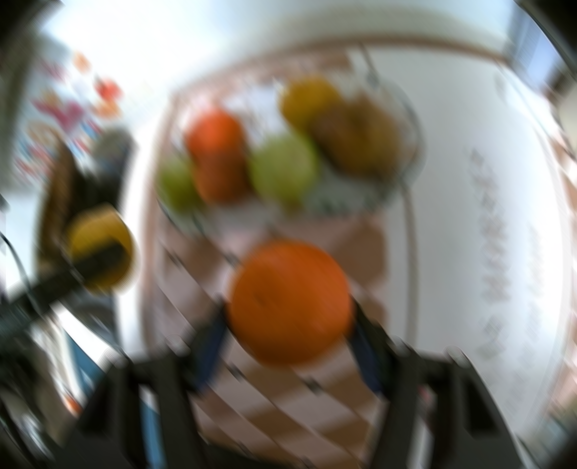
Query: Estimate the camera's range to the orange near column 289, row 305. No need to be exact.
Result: Approximately 3 inches
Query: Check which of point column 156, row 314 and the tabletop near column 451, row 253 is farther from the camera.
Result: Point column 156, row 314
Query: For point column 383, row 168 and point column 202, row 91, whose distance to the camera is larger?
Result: Point column 202, row 91
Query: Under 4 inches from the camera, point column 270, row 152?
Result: Nope
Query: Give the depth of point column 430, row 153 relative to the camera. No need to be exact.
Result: Approximately 7 inches
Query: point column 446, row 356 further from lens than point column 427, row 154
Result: Nope
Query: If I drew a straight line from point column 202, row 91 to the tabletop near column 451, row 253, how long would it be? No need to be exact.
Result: Approximately 16 inches
